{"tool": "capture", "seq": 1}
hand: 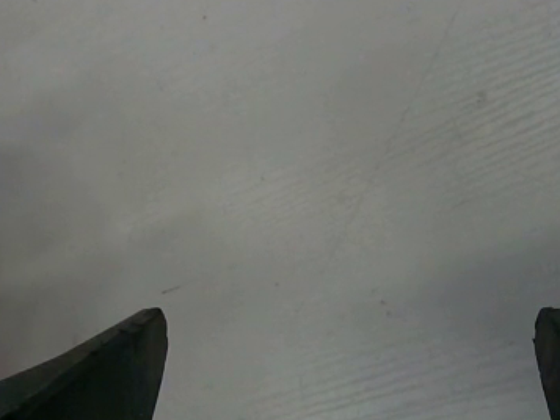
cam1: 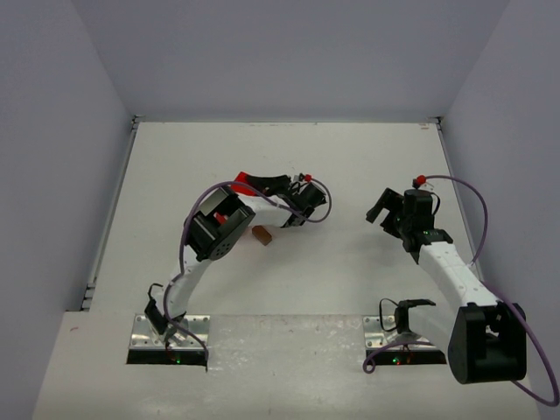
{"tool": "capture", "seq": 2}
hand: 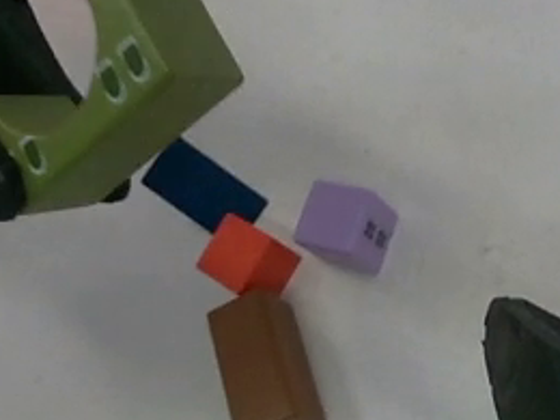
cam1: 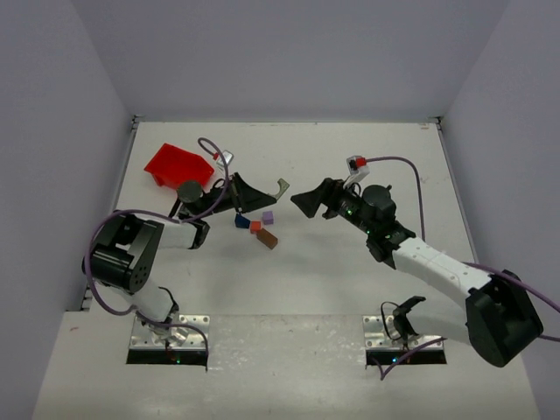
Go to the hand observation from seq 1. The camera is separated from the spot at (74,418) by 105mm.
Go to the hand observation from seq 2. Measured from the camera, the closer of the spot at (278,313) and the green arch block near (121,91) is the green arch block near (121,91).
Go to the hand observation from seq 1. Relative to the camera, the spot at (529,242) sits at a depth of 195mm.
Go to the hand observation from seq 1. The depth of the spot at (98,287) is 286mm.
